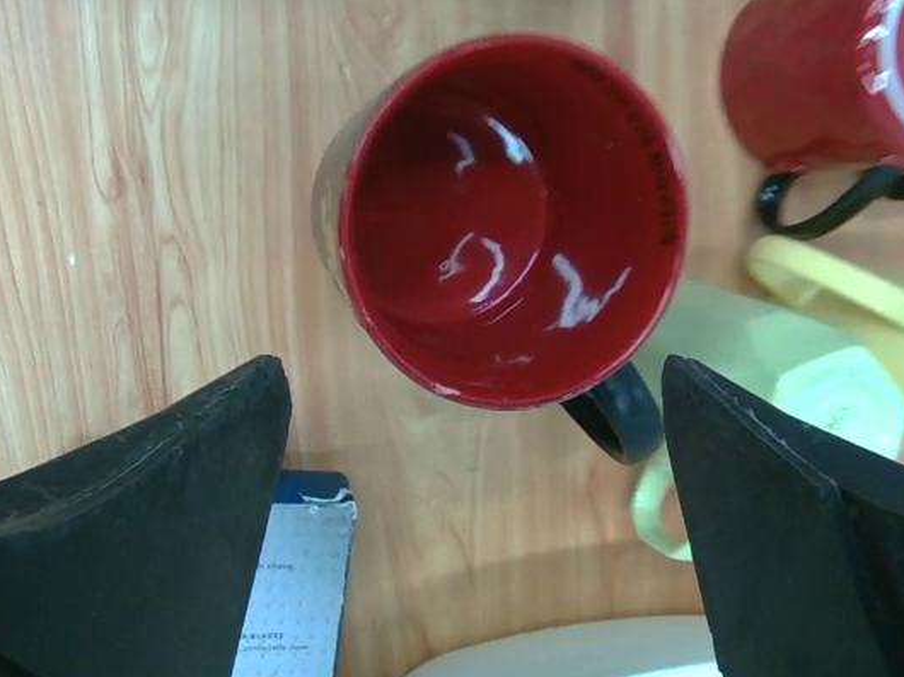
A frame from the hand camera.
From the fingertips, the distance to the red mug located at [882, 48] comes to twenty-one centimetres.
